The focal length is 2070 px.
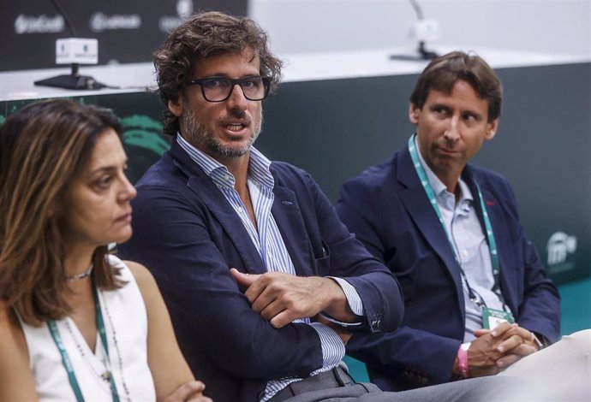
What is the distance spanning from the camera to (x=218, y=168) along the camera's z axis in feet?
15.1

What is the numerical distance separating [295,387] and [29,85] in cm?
179

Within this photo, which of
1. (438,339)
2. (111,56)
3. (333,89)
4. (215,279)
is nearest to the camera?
(215,279)

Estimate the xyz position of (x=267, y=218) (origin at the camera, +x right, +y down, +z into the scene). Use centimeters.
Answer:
(-6, 4, 471)

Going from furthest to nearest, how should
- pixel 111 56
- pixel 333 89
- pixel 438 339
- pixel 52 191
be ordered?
pixel 111 56 → pixel 333 89 → pixel 438 339 → pixel 52 191

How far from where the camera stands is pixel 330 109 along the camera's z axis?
719 cm

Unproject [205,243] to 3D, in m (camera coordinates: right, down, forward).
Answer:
(-0.19, 0.09, 4.30)

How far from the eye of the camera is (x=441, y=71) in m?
5.92

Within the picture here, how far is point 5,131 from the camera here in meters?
3.60

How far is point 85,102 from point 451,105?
1.10 m

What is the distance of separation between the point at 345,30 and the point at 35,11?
3.90 m

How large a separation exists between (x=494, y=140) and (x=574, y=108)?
0.83 meters

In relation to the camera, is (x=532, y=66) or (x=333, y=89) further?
(x=532, y=66)

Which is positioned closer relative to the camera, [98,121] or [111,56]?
[98,121]

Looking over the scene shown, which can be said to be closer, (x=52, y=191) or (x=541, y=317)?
(x=52, y=191)

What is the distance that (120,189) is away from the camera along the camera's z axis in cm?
370

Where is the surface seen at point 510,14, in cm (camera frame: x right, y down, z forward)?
(138, -119, 1324)

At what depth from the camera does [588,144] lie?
9328 mm

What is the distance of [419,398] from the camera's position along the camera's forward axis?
4367 millimetres

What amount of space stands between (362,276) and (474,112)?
1.25 meters

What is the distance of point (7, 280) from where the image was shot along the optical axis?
137 inches

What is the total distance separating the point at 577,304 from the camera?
906 cm

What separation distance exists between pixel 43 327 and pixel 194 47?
124cm
